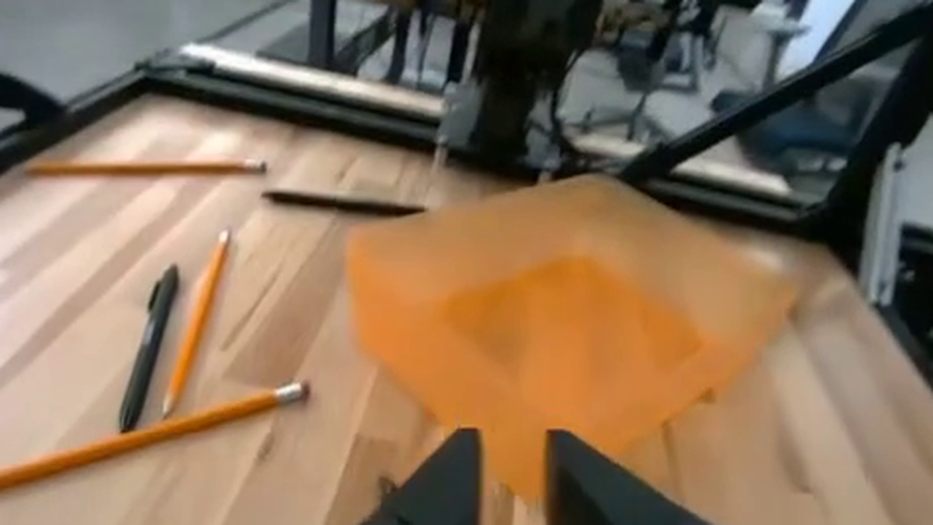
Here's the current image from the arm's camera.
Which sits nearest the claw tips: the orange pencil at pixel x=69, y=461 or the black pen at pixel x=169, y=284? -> the orange pencil
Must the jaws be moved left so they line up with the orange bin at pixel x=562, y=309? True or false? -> false
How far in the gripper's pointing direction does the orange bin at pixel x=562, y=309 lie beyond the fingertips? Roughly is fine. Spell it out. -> thirty-six centimetres
